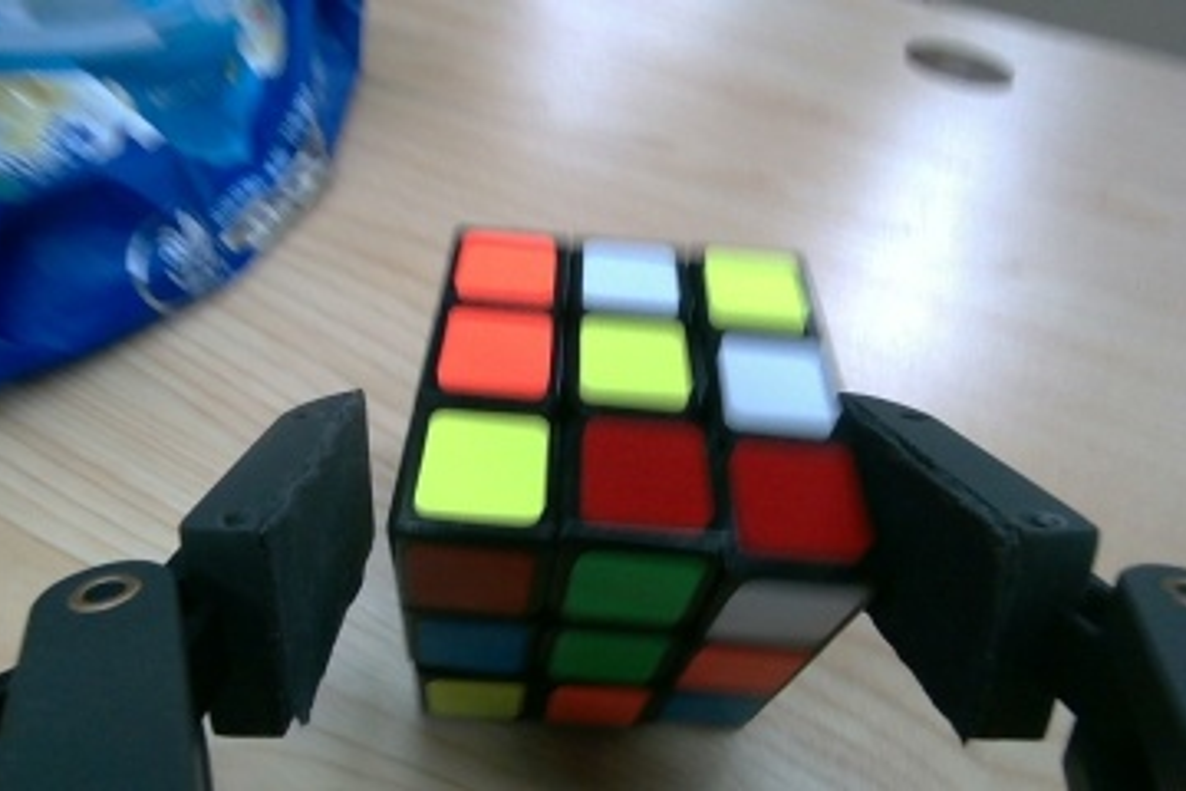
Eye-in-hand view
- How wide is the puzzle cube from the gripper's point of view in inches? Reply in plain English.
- About 1.9 inches across.
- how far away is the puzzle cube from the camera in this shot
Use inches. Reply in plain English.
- 2.8 inches from the camera.
